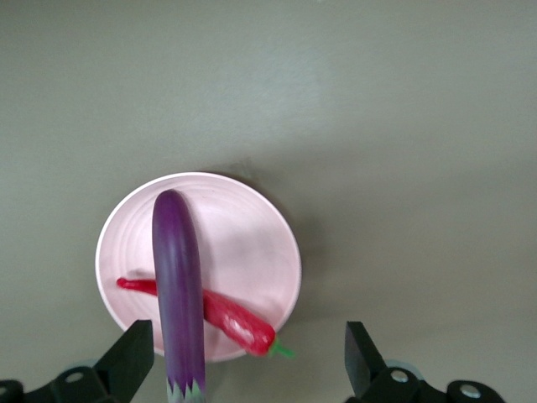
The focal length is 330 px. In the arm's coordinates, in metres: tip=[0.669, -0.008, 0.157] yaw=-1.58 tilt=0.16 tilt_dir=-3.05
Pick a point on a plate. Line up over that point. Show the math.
Plate: pixel (252, 243)
Going straight down, the gripper lands at: (257, 228)
Error right in the image ≈ -0.006 m
Error up in the image ≈ -0.017 m
Image right, in the arm's axes = (cos(yaw), sin(yaw)) = (cos(-1.58), sin(-1.58)) = (-0.009, -1.000)
Image up, in the arm's axes = (-sin(yaw), cos(yaw)) = (1.000, -0.009)
Move = error right · image right + error up · image up = -0.006 · (-0.009, -1.000) + (-0.017) · (1.000, -0.009) = (-0.017, 0.006) m
Goal = tip + move = (0.669, -0.008) + (-0.017, 0.006) = (0.652, -0.002) m
Distance to move = √((-0.017)² + 0.006²) = 0.018 m
Lined up before the move (within 0.02 m)? 0.018 < 0.02, so yes
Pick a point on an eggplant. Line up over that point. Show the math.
Eggplant: pixel (178, 278)
Going straight down, the gripper lands at: (257, 228)
Error right in the image ≈ -0.069 m
Error up in the image ≈ -0.029 m
Image right, in the arm's axes = (cos(yaw), sin(yaw)) = (cos(-1.58), sin(-1.58)) = (-0.009, -1.000)
Image up, in the arm's axes = (-sin(yaw), cos(yaw)) = (1.000, -0.009)
Move = error right · image right + error up · image up = -0.069 · (-0.009, -1.000) + (-0.029) · (1.000, -0.009) = (-0.028, 0.069) m
Goal = tip + move = (0.669, -0.008) + (-0.028, 0.069) = (0.641, 0.061) m
Distance to move = √((-0.028)² + 0.069²) = 0.074 m
Lined up before the move (within 0.02 m)? 0.074 ≥ 0.02, so no
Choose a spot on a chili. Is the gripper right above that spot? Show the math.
Chili: pixel (239, 322)
Going straight down, the gripper lands at: (257, 228)
Error right in the image ≈ -0.020 m
Error up in the image ≈ -0.090 m
Image right, in the arm's axes = (cos(yaw), sin(yaw)) = (cos(-1.58), sin(-1.58)) = (-0.009, -1.000)
Image up, in the arm's axes = (-sin(yaw), cos(yaw)) = (1.000, -0.009)
Move = error right · image right + error up · image up = -0.020 · (-0.009, -1.000) + (-0.090) · (1.000, -0.009) = (-0.090, 0.021) m
Goal = tip + move = (0.669, -0.008) + (-0.090, 0.021) = (0.579, 0.013) m
Distance to move = √((-0.090)² + 0.021²) = 0.092 m
Lined up (within 0.02 m)? 0.092 ≥ 0.02, so no
